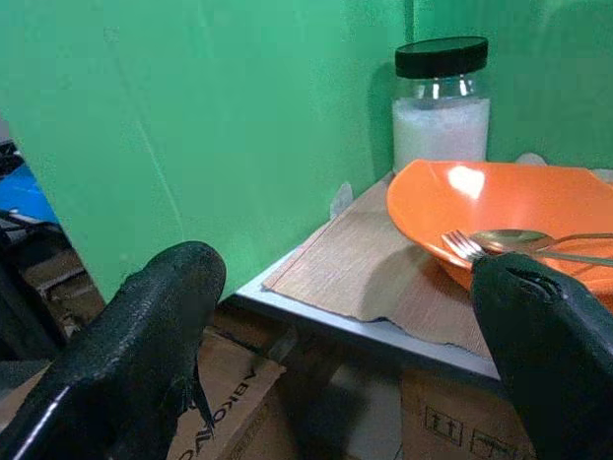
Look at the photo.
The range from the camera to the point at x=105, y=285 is 11.5 inches.
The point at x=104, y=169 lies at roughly 10.8 inches from the camera.
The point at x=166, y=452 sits 2.9 inches from the camera.
